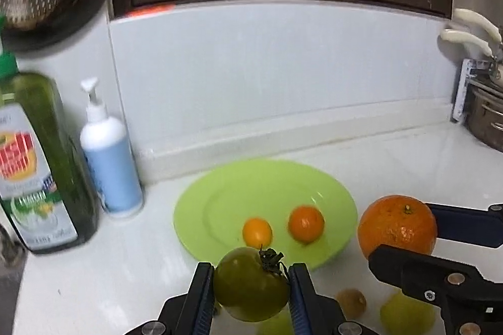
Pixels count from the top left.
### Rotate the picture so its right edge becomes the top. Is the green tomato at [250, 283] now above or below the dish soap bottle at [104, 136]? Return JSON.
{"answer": "above"}

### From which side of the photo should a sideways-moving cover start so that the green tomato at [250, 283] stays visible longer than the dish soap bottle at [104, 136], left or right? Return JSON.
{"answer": "left"}

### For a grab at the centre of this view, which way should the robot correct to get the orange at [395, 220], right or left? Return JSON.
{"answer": "right"}

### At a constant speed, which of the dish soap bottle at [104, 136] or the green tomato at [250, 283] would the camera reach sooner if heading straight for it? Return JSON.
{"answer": "the green tomato"}

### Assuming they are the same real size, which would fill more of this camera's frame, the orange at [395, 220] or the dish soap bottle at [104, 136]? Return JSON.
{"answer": "the orange"}

